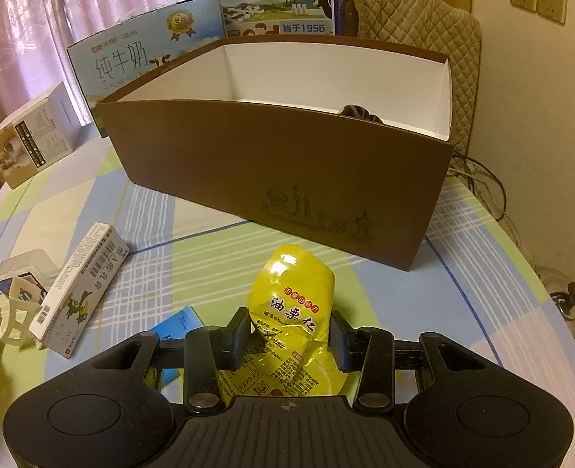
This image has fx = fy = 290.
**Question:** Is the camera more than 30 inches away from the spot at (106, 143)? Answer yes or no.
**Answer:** no

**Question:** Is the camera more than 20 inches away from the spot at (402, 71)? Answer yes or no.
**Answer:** no

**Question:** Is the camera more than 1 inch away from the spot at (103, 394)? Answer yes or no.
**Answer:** yes

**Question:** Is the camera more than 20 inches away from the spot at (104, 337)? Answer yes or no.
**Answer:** no

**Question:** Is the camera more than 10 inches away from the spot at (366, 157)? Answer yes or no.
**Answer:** no

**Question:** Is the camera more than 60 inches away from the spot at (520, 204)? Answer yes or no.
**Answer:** no

